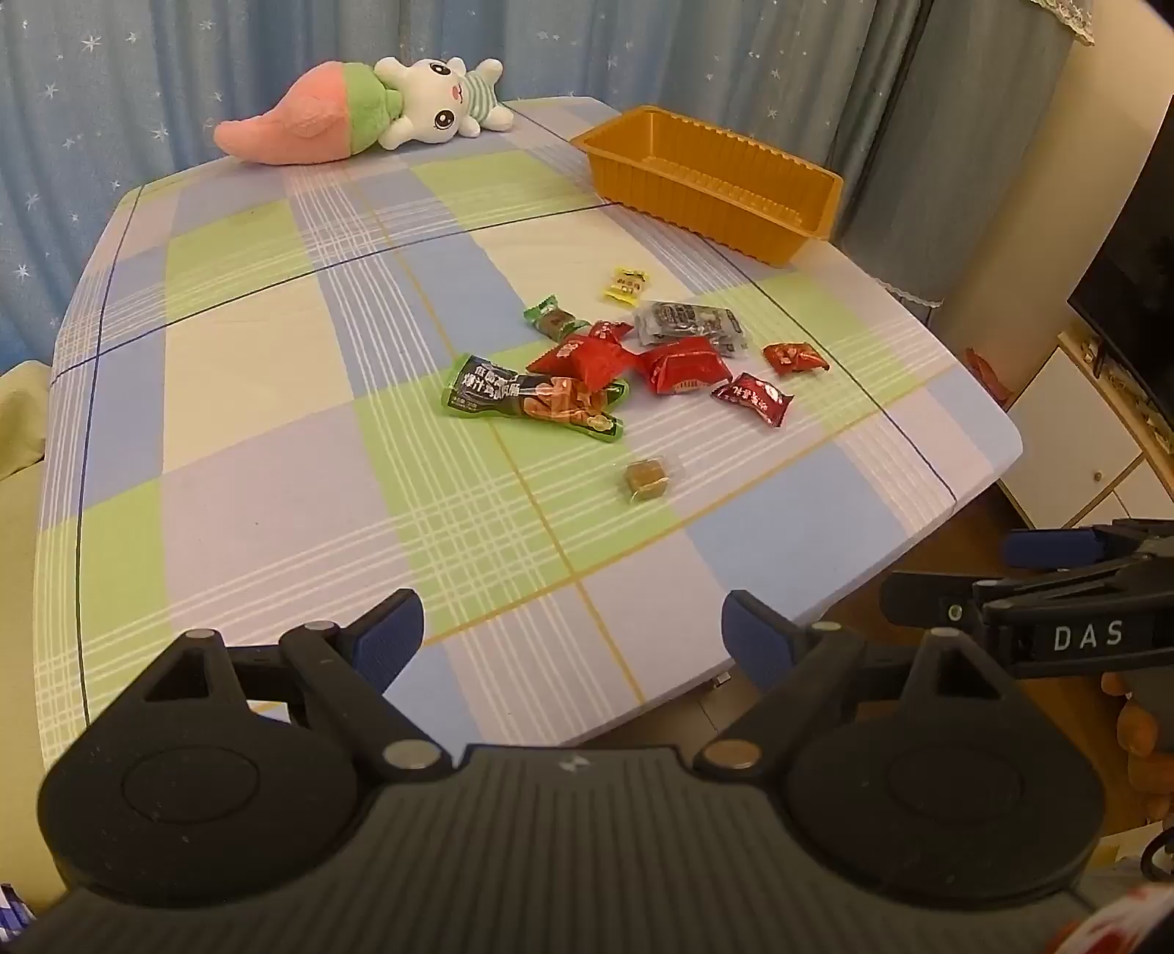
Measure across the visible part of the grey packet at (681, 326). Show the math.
Real size ≈ 8.6 cm
Edges: (633, 321), (745, 334)
Apparent size = √((745 − 633)² + (334 − 321)²) = 113 px
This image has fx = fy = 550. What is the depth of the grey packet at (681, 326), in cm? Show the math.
Depth = focal length × real size ÷ apparent size = 550 × 8.6 ÷ 113 = 41.9 cm
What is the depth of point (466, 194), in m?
0.525
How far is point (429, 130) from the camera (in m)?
0.579
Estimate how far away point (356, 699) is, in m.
0.071
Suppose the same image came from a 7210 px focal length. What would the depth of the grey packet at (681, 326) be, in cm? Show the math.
Depth = focal length × real size ÷ apparent size = 7210 × 8.6 ÷ 113 = 548.7 cm
